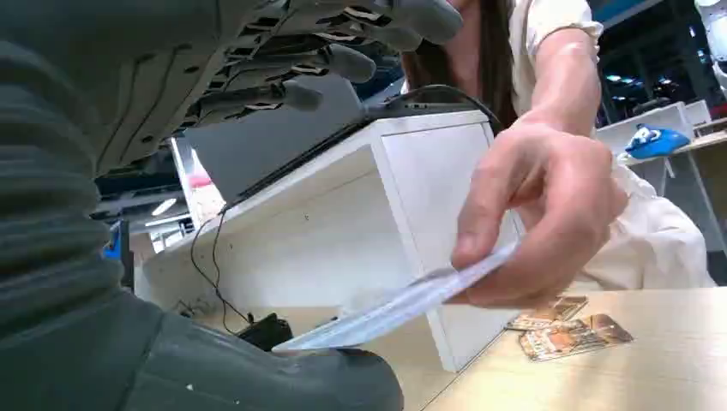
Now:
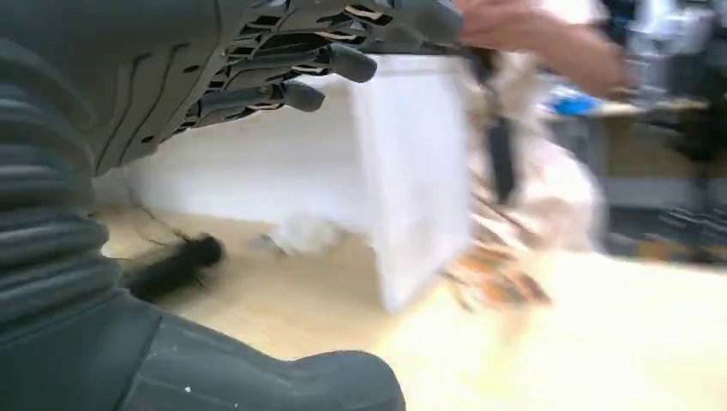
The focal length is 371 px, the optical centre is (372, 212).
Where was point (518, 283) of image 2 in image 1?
[591, 325]
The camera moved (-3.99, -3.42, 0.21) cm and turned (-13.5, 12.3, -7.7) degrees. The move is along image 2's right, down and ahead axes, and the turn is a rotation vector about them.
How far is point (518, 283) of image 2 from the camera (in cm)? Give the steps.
In image 1: (591, 325)
Lens distortion: small
With the camera's turn undone = (591, 325) rotated by (13.5, -12.3, 7.7) degrees = (478, 248)
Shift in x = 478 - 518 = -40 px
Pixels from centre = 478 - 372 = 106 px
Depth = (focal length * move right - pixels from centre * move ahead) / shift = (371 * (-3.99) - 106 * 0.21) / (-40) = (-1480.29 - 22.26) / (-40) = -1502.55 / (-40) = 37.6 cm
